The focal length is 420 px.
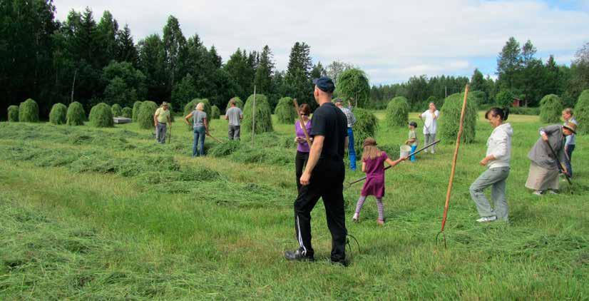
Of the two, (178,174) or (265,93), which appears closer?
(178,174)

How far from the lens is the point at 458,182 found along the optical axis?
8992mm

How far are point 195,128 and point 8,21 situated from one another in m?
37.8

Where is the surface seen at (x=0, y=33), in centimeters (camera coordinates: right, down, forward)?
(-2745, -1088, 3928)

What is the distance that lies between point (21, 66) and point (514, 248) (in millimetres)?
47860

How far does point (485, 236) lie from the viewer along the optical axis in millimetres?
5082

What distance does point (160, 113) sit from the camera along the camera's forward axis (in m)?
15.3

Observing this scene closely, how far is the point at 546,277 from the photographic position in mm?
3773

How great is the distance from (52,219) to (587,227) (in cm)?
694

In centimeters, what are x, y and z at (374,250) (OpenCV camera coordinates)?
(88, 111, 468)

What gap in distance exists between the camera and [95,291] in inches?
134

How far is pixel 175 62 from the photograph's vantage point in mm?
63281

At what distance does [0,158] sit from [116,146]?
368cm

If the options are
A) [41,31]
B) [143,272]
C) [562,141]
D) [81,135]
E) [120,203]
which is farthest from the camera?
[41,31]

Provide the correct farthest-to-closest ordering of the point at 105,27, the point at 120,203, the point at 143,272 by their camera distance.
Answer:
the point at 105,27, the point at 120,203, the point at 143,272

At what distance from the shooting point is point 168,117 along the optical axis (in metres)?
15.8

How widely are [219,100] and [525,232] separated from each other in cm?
5965

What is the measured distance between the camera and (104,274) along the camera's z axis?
3635 millimetres

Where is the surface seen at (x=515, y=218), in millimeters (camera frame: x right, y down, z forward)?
(3189, 984, 6082)

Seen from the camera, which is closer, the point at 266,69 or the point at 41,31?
the point at 41,31

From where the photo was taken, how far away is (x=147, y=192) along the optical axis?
24.3 feet

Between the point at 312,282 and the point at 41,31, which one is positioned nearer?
the point at 312,282

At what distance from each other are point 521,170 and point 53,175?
1086 cm
